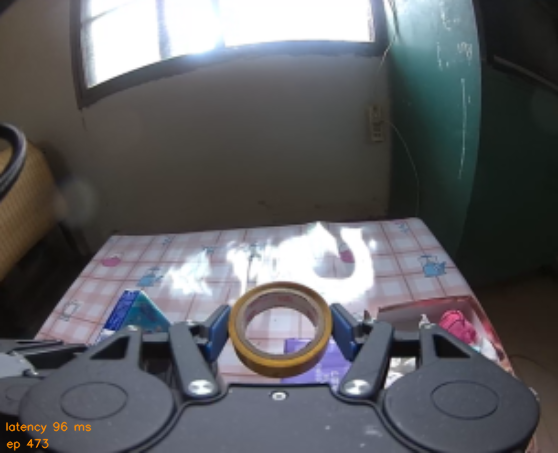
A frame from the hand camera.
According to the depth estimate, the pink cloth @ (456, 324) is 291 millimeters from the camera.
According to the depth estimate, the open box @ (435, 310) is 353 millimeters from the camera.
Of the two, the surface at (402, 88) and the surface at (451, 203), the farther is the surface at (402, 88).
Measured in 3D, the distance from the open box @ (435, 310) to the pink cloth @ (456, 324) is 62 millimeters.
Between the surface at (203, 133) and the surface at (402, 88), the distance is 869 millimeters.
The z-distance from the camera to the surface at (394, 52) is 872 millimeters.
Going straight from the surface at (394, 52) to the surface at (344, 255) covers 943 millimeters.
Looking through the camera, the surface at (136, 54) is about 924 millimeters away.
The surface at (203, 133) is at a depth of 1087 millimeters.
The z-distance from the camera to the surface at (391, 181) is 1224 millimeters.
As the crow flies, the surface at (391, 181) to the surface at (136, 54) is 1394 millimeters.
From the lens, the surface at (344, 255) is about 539 millimeters away.
